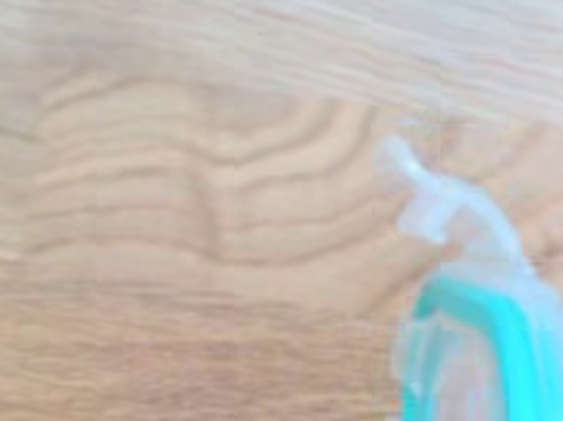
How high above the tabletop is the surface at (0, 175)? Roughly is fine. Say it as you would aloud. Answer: zero centimetres
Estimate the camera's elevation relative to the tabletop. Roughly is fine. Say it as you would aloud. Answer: thirty-one centimetres
